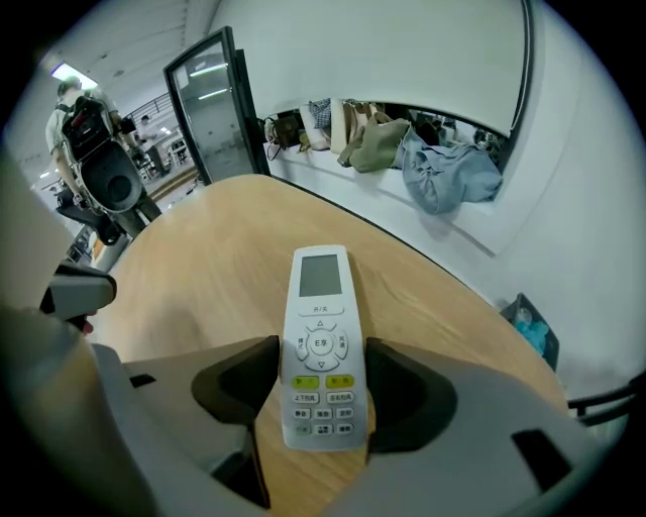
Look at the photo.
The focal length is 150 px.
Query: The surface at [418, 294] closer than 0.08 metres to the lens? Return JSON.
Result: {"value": false}
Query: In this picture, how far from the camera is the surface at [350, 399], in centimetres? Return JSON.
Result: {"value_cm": 6.8}
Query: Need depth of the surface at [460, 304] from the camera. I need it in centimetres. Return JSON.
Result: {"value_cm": 11.8}
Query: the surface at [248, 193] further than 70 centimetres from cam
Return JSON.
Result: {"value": false}
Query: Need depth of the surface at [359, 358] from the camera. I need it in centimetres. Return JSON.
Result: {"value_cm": 8.4}
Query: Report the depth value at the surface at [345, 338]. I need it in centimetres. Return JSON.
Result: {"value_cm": 9.4}
